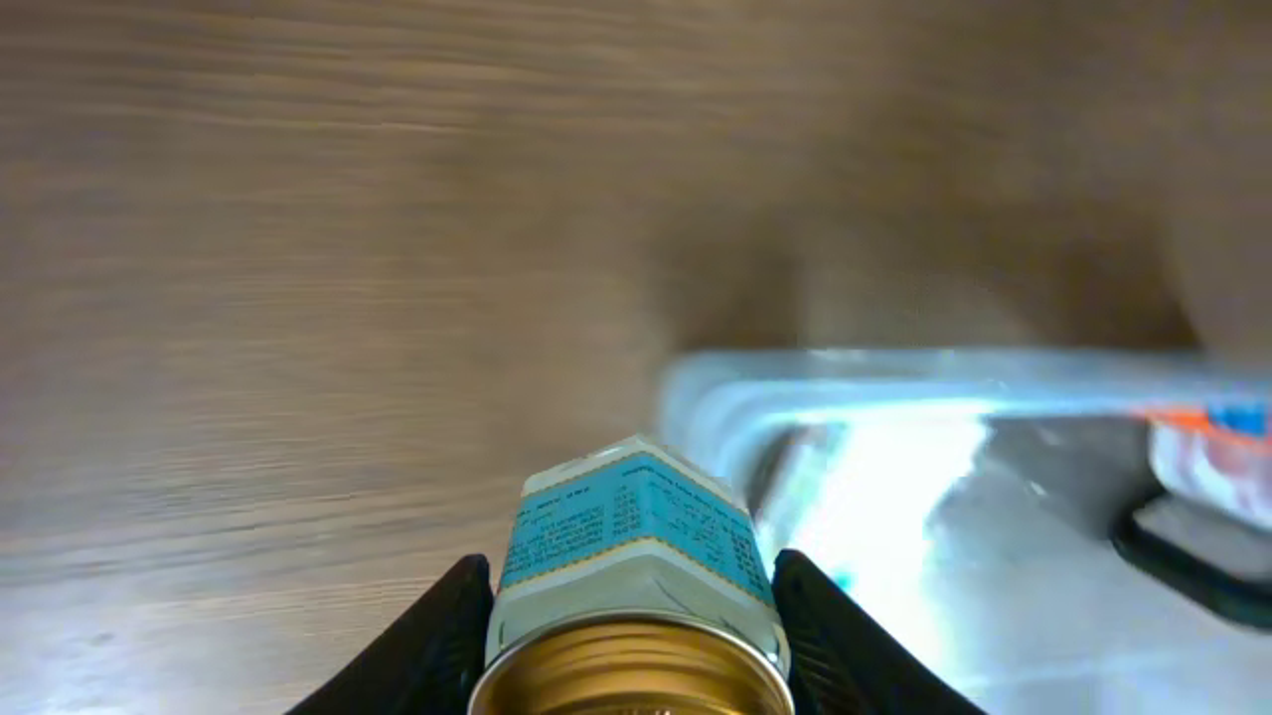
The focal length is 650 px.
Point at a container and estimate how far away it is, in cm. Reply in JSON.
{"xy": [633, 584], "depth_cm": 8.0}
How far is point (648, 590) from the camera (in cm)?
7.9
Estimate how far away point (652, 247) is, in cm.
25.5
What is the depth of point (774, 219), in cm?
26.2
